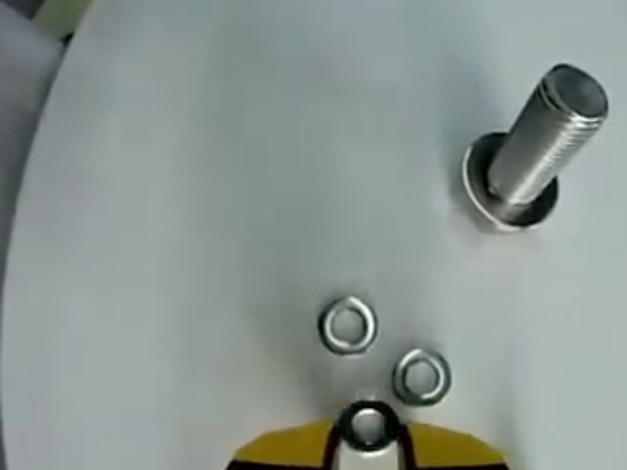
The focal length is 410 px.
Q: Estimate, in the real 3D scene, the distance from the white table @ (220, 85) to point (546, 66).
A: Best guess: 0.153 m.
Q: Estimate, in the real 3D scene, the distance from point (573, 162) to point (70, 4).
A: Best guess: 1.721 m.
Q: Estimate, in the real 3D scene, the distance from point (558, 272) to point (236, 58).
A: Best guess: 0.164 m.
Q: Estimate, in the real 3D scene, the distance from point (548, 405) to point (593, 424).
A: Best guess: 0.022 m.
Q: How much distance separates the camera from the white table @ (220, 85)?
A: It's about 0.171 m away.
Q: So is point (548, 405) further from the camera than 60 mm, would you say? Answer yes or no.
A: Yes
